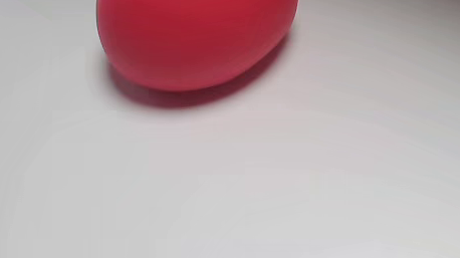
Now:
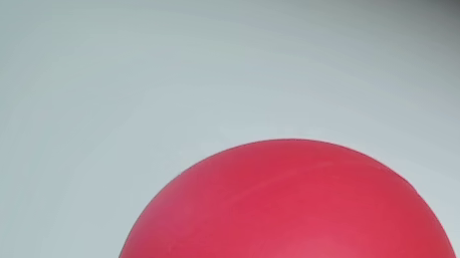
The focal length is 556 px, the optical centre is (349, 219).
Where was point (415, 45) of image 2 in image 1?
[339, 1]
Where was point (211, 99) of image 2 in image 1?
hidden
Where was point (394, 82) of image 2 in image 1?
[315, 35]
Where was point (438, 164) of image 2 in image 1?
[361, 106]
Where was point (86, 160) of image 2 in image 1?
[8, 135]
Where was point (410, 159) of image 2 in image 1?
[330, 103]
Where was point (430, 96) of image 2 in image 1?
[354, 45]
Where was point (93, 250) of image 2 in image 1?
[5, 219]
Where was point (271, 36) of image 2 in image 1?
hidden
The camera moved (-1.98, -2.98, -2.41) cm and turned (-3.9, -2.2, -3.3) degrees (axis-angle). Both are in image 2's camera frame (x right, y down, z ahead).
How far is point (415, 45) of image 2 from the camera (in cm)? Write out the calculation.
Same point in image 1: (339, 1)
Lens distortion: too large to triangulate
Depth by eye ~ 23.9 cm
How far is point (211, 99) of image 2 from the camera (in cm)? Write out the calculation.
Same point in image 1: hidden, so can't triangulate
Depth by eye ~ 22.5 cm
